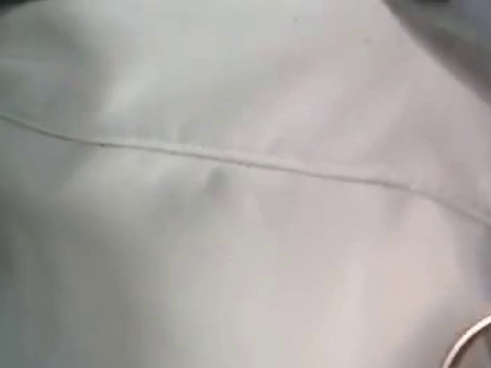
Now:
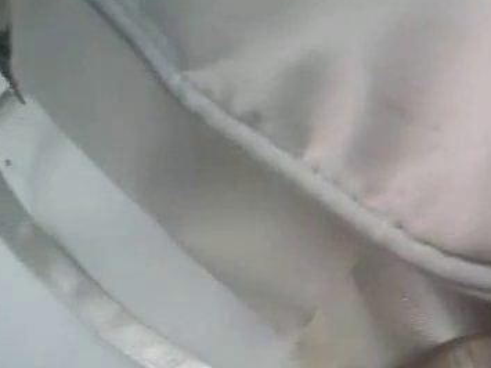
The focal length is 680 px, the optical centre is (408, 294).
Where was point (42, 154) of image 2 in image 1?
out of view
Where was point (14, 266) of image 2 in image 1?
out of view
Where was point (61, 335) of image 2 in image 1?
out of view
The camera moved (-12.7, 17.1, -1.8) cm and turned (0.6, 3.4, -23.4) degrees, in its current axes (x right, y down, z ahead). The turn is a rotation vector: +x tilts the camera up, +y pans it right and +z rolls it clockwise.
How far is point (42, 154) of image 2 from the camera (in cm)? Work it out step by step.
In image 1: out of view, so can't triangulate
Estimated depth ≈ 35.1 cm
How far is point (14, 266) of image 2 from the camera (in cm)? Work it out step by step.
In image 1: out of view, so can't triangulate
Estimated depth ≈ 34.4 cm
